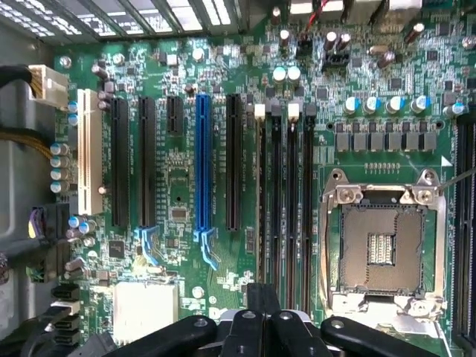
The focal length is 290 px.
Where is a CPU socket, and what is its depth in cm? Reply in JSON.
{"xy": [383, 246], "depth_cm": 18.9}
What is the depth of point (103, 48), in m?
0.210
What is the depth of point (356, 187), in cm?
18.6
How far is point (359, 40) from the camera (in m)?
0.188
